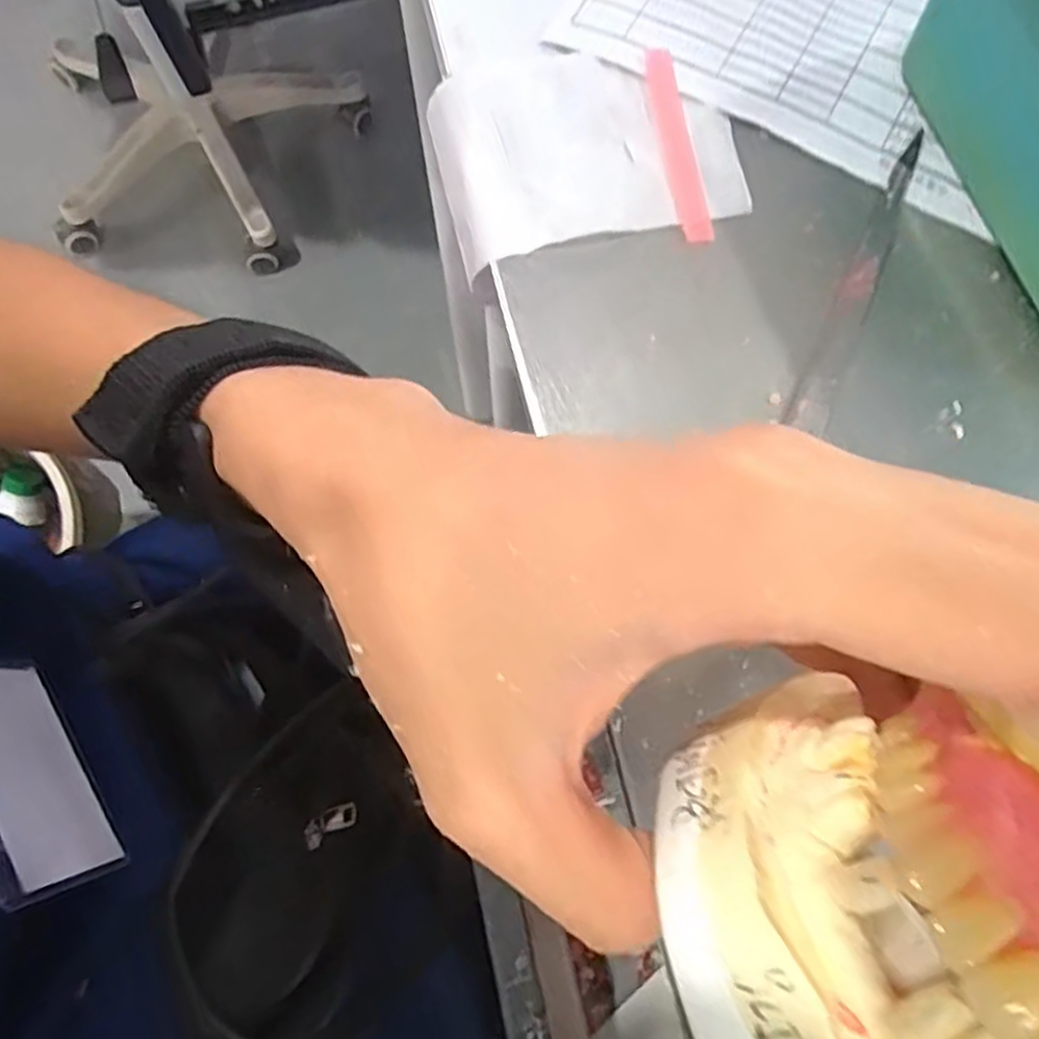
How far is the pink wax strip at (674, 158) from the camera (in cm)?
24.9
